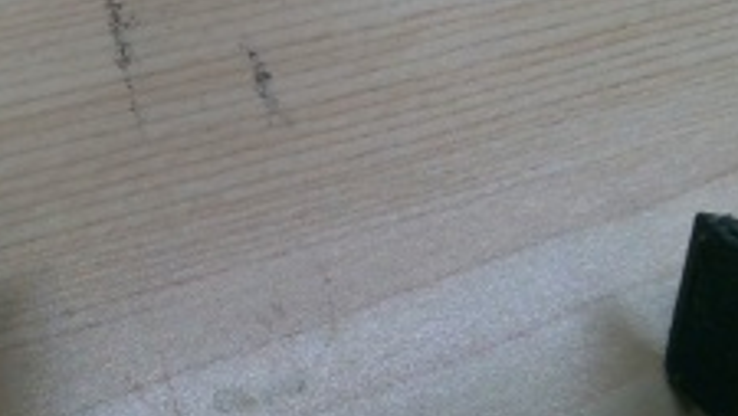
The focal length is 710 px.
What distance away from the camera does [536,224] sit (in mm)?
112

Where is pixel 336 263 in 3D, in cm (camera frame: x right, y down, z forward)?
(-0.5, 0.8, 10.4)

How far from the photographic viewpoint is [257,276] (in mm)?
102

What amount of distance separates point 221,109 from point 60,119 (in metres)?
0.026

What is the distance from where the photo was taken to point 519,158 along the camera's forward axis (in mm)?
116

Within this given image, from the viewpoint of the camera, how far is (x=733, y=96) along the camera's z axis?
12.7 centimetres

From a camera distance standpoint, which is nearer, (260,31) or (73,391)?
(73,391)

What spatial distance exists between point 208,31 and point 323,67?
0.021m

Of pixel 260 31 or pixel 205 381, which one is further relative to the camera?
pixel 260 31

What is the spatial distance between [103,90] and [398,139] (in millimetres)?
49

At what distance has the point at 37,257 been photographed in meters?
0.098

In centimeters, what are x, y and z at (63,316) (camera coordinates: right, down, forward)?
(-4.3, 1.5, 9.5)

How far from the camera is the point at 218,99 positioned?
0.374ft

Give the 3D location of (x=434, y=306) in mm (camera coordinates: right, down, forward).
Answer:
(9, 14, 104)

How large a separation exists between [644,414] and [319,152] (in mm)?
58

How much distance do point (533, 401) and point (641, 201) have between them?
0.037 meters

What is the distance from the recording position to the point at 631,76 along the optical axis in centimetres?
12.6

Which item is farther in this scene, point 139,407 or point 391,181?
point 391,181

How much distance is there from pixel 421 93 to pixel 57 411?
0.074 metres

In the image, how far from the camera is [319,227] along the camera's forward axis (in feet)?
0.350

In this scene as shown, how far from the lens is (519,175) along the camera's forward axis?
0.115m
